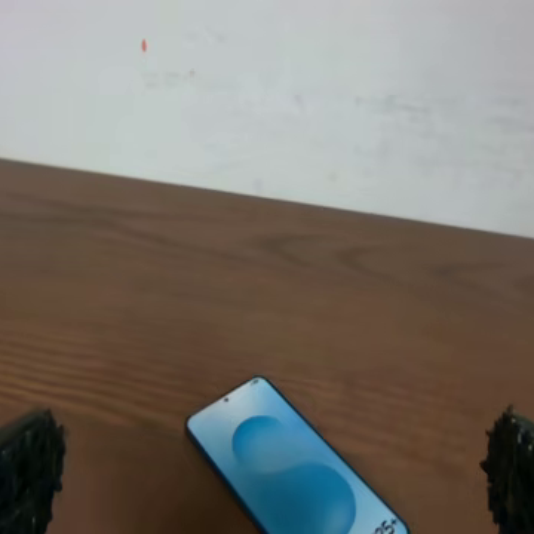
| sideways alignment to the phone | right 1.6 cm |
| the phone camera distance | 31.2 cm |
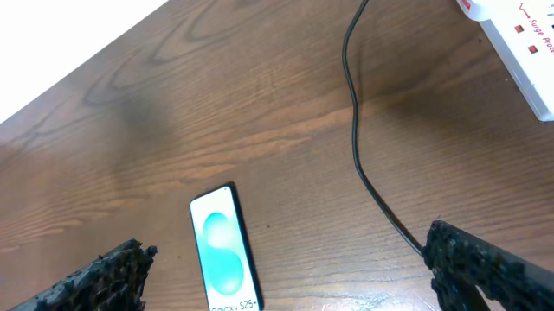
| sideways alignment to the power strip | right 20.8 cm |
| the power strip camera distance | 24.0 cm |
